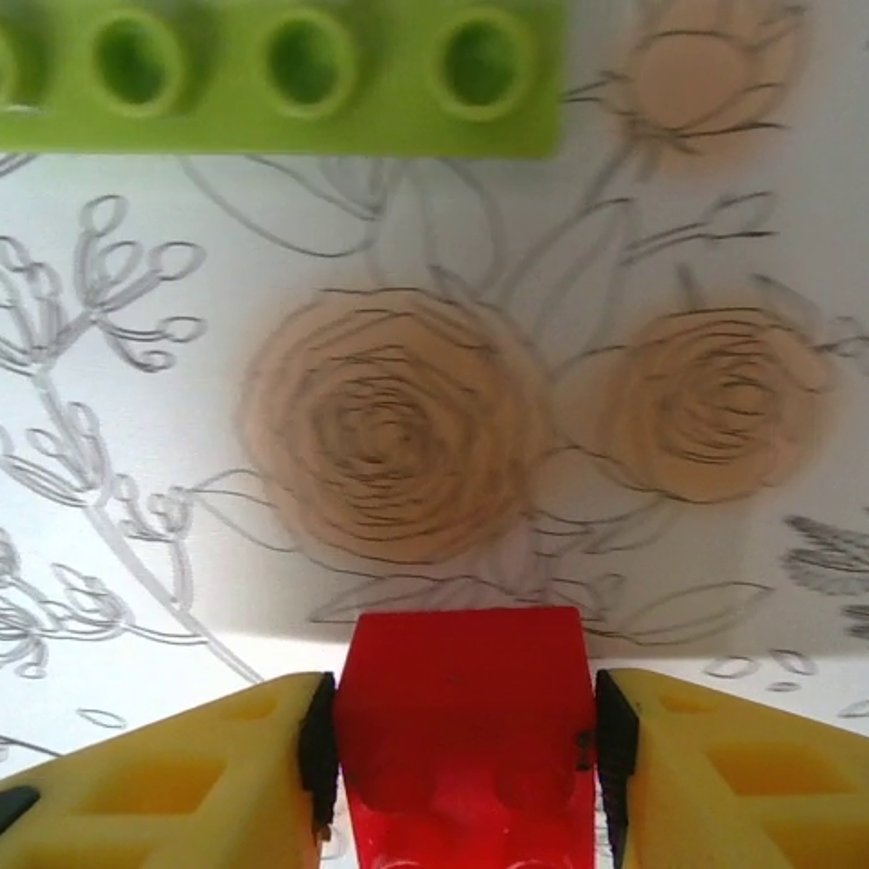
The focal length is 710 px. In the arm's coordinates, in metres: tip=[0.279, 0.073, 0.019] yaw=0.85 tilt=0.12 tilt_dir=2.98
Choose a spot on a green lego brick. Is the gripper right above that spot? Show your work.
Green lego brick: pixel (98, 76)
Where the gripper would land: (468, 703)
Gap right in the picture ≈ -0.034 m
Gap up in the picture ≈ 0.075 m
Picture right, in the arm's axes = (cos(yaw), sin(yaw)) = (cos(0.85), sin(0.85)) = (0.660, 0.751)
Picture up, in the arm's axes = (-sin(yaw), cos(yaw)) = (-0.751, 0.660)
Move = gap right × picture right + gap up × picture up = -0.034 × (0.660, 0.751) + 0.075 × (-0.751, 0.660) = (-0.079, 0.024) m
Goal = tip + move = (0.279, 0.073) + (-0.079, 0.024) = (0.200, 0.097) m
Length of the move = √((-0.079)² + 0.024²) = 0.083 m
Lined up (within 0.02 m)? 0.083 ≥ 0.02, so no
